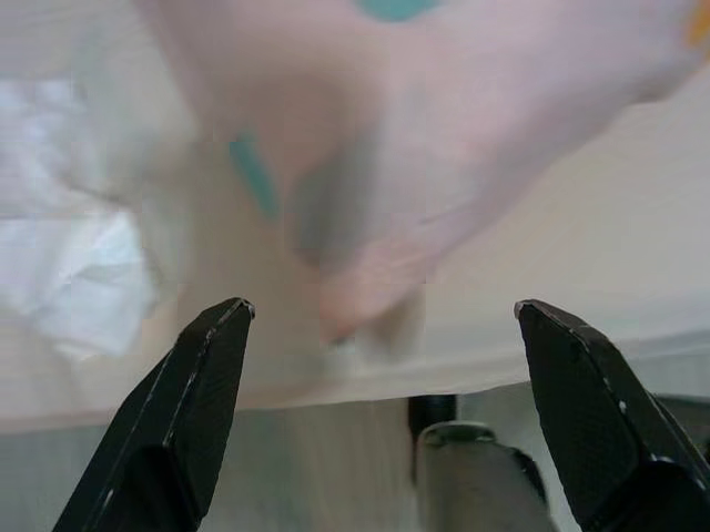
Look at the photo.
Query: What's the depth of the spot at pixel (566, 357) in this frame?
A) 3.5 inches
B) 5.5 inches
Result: A
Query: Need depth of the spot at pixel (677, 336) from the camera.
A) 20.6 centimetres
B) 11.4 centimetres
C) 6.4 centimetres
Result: A
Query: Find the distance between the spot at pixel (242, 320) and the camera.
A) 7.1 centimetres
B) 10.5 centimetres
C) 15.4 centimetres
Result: B
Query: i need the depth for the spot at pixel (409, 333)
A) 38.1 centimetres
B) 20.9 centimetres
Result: B
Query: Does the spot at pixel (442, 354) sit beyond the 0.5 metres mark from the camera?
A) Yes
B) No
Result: B
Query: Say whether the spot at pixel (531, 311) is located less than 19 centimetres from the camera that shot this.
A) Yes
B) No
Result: A
